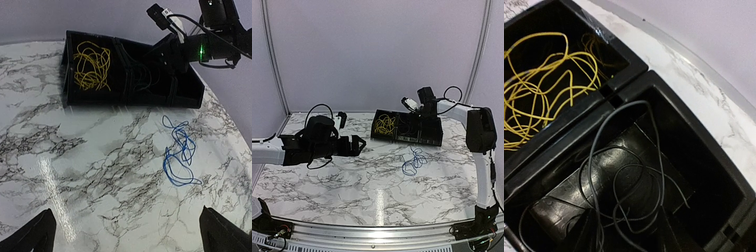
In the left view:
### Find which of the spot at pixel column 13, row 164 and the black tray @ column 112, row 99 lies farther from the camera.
black tray @ column 112, row 99

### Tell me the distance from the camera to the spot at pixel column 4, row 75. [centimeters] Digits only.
31.2

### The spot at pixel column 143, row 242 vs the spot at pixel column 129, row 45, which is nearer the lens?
spot at pixel column 143, row 242

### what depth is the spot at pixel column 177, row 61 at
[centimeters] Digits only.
33.1

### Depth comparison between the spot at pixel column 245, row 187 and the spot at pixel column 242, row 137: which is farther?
spot at pixel column 242, row 137

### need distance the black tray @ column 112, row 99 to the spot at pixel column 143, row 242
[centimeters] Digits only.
27.0

